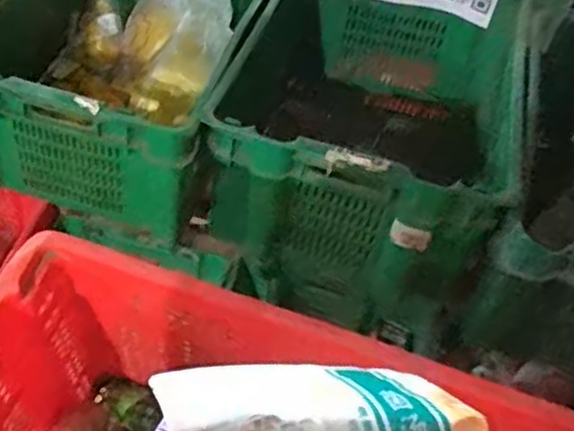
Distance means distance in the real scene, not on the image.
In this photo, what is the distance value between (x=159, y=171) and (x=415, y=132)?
62.4cm

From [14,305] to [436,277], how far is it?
0.60m

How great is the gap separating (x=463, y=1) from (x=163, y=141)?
1.334 feet

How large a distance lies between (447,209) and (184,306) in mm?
409

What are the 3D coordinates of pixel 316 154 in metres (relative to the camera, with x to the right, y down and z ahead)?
(0.035, -0.078, 0.937)

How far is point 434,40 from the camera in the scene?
1.35m

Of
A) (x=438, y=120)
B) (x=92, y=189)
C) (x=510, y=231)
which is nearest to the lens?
(x=510, y=231)

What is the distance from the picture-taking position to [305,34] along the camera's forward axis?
139.0 centimetres

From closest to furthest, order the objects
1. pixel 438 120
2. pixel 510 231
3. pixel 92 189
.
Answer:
pixel 510 231
pixel 92 189
pixel 438 120

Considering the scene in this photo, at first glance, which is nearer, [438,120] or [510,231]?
[510,231]

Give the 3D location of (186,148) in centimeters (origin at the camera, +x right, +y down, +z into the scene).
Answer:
(-13.7, -9.1, 97.6)

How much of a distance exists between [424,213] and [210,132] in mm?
296

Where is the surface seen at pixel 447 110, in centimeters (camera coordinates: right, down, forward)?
(28.9, -19.6, 140.5)

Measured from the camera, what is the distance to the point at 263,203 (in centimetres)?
106.4

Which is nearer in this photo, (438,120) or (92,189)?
(92,189)

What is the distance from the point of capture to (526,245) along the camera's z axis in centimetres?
91.7

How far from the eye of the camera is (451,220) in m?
0.96

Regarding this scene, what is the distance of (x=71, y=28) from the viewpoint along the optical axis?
1.34 m

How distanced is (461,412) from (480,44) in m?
0.98

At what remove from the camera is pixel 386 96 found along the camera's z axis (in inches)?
58.16

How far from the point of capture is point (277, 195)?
3.416 ft

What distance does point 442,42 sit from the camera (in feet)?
4.42
